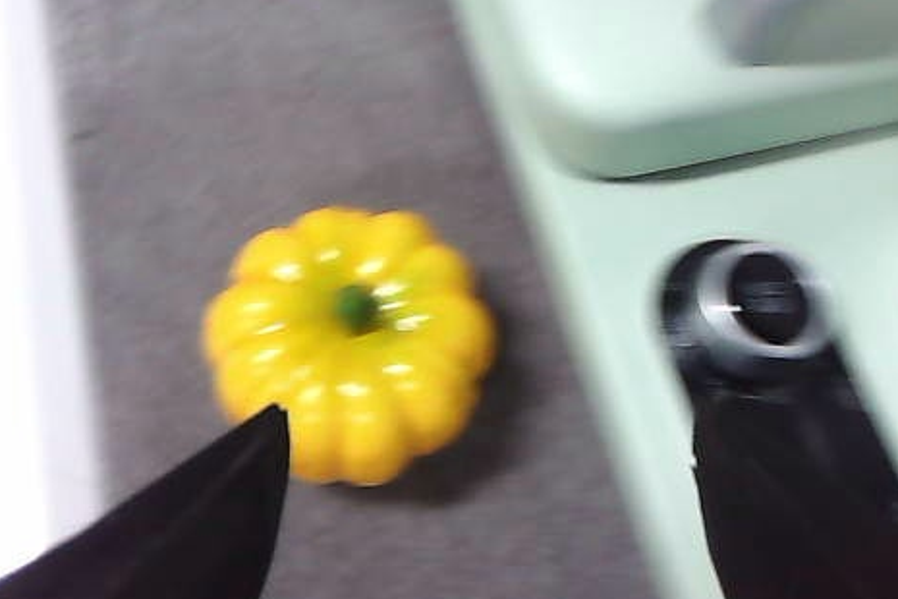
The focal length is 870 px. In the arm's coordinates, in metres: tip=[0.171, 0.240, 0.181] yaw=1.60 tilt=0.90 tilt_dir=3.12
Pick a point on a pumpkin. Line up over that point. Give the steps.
Pumpkin: pixel (350, 341)
Spot straight below the gripper: (450, 591)
Error right in the picture ≈ -0.031 m
Error up in the picture ≈ 0.056 m
Picture right, in the arm's axes = (cos(yaw), sin(yaw)) = (cos(1.60), sin(1.60)) = (-0.029, 1.000)
Picture up, in the arm's axes = (-sin(yaw), cos(yaw)) = (-1.000, -0.029)
Move = error right × picture right + error up × picture up = -0.031 × (-0.029, 1.000) + 0.056 × (-1.000, -0.029) = (-0.055, -0.033) m
Goal = tip + move = (0.171, 0.240) + (-0.055, -0.033) = (0.116, 0.207) m
Distance to move = √((-0.055)² + (-0.033)²) = 0.064 m
Lined up before the move (within 0.02 m)? 0.064 ≥ 0.02, so no
